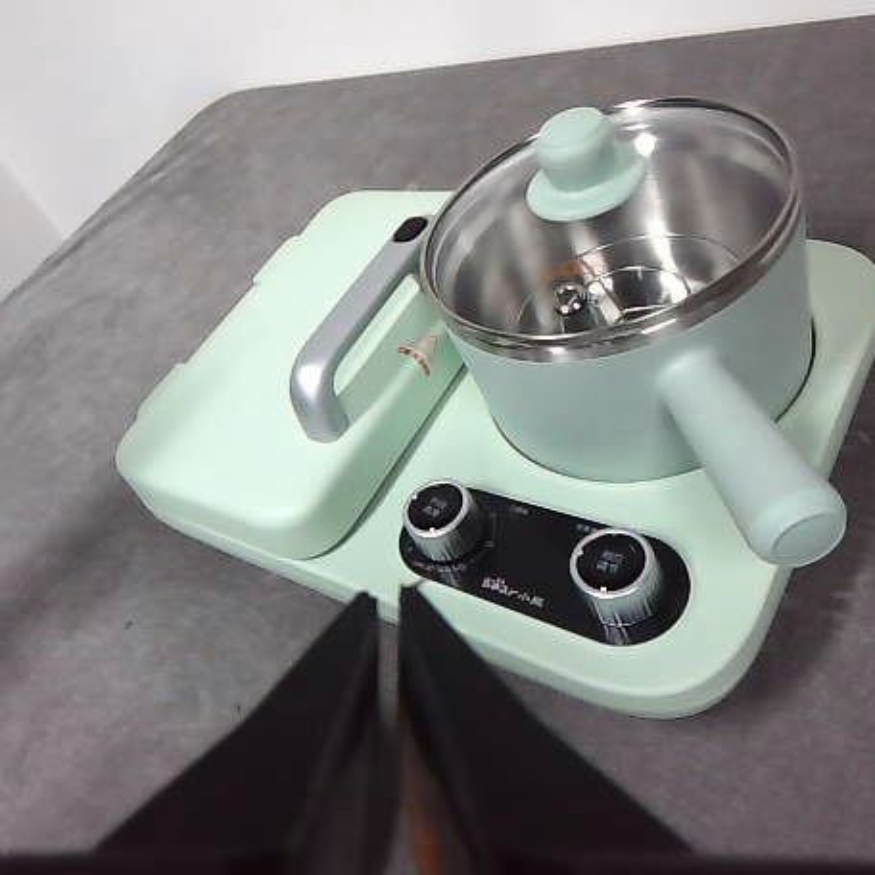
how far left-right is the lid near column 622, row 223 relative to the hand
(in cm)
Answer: 9.7 centimeters to the right.
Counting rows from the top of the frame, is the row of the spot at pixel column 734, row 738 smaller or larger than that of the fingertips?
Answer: Larger.
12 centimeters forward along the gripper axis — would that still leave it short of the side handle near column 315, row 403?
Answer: Yes.
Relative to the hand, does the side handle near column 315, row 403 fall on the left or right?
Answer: Left.
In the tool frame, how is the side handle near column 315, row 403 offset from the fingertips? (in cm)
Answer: 3.3 centimeters to the left, then 7.5 centimeters down, then 28.6 centimeters forward.
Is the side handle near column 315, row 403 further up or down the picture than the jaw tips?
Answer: Up.
